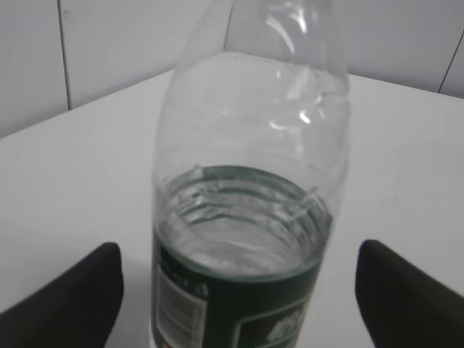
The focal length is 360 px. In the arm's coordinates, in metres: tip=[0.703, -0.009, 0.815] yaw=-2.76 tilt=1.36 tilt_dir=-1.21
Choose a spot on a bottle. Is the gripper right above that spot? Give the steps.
Bottle: at (251, 151)
Where the gripper would land: below the image
Gap right in the image ≈ 0.024 m
Gap up in the image ≈ 0.209 m
Image right, in the arm's axes = (cos(yaw), sin(yaw)) = (cos(-2.76), sin(-2.76)) = (-0.928, -0.372)
Image up, in the arm's axes = (-sin(yaw), cos(yaw)) = (0.372, -0.928)
Move = gap right × image right + gap up × image up = 0.024 × (-0.928, -0.372) + 0.209 × (0.372, -0.928) = (0.055, -0.203) m
New position = tip + move = (0.703, -0.009) + (0.055, -0.203) = (0.758, -0.212) m
Length of the move = √(0.055² + (-0.203)²) = 0.210 m
Lined up (within 0.02 m)? 0.210 ≥ 0.02, so no
